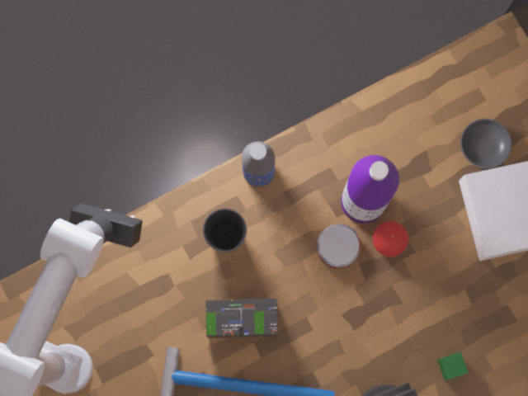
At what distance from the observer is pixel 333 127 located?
214.9 cm

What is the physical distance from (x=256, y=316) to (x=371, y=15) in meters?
1.423

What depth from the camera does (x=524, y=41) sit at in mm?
2181

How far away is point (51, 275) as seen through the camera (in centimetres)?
166.8

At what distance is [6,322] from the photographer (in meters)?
2.079

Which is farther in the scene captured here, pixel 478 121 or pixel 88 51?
pixel 88 51

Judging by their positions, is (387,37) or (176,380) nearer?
(176,380)

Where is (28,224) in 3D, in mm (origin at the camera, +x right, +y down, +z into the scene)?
(-675, 77, 3041)

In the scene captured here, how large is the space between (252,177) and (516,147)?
0.545 meters

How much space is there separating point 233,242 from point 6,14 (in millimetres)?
1418

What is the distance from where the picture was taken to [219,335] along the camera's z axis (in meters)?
1.995

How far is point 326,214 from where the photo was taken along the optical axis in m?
2.117

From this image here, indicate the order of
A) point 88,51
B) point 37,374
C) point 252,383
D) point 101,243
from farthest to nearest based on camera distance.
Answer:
point 88,51 > point 252,383 > point 101,243 > point 37,374

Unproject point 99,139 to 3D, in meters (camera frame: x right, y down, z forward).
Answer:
(-0.479, -0.169, 3.085)

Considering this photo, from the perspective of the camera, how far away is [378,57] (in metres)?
3.129

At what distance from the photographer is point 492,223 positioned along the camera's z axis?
2054mm

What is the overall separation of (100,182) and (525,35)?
1.372 m
